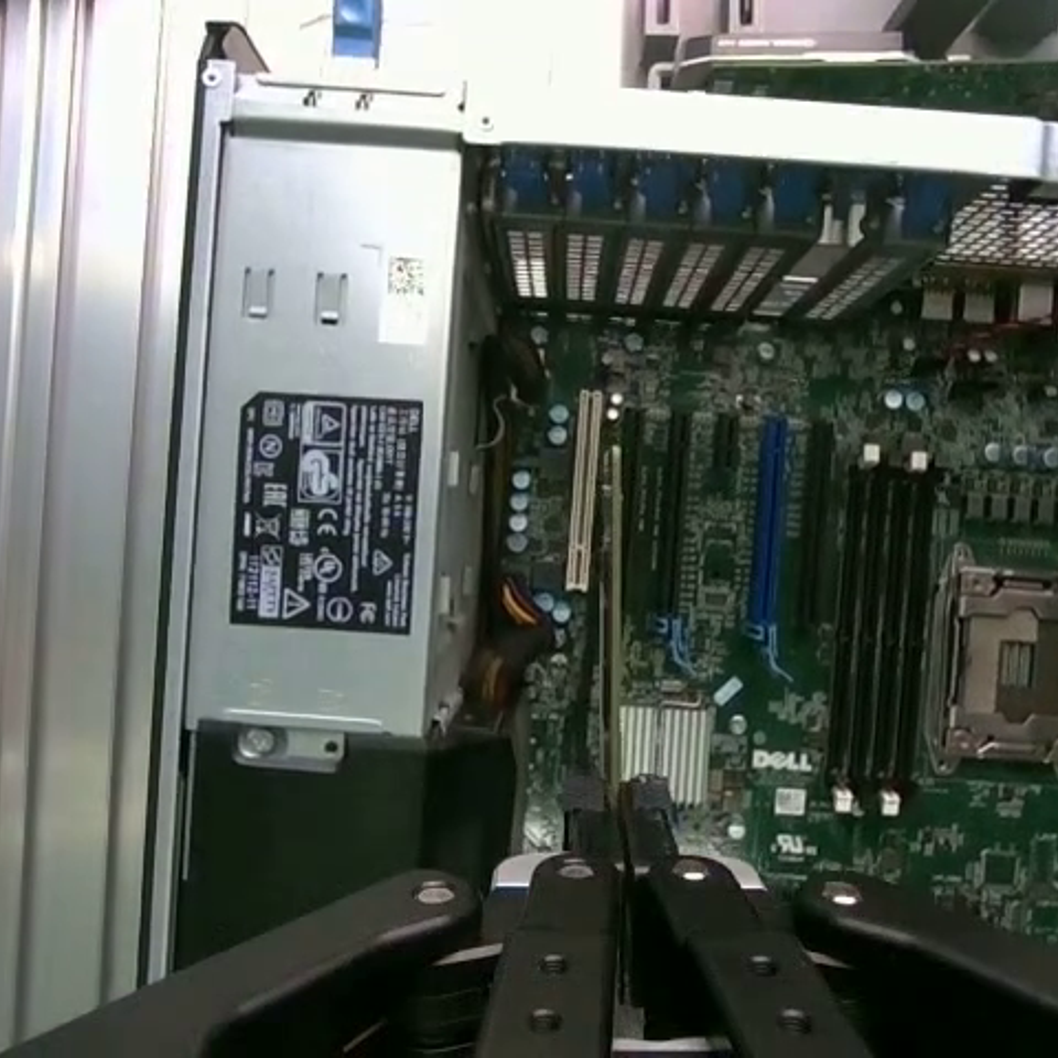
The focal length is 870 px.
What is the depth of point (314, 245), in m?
0.236
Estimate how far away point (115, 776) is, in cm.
40.3
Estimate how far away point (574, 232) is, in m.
0.286
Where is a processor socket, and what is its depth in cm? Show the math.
Pixel: (1017, 682)
Opposite edges: (1011, 761), (1023, 572)
Size in pixels = sqrt((1023 - 1011)**2 + (761 - 572)**2) = 189 px
Physical size ~ 8.3 cm
Distance from the camera = focal length * physical size / size in pixels = 870 * 8.3 / 189 = 38.2 cm
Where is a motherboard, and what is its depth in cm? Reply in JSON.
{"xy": [869, 578], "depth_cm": 38.0}
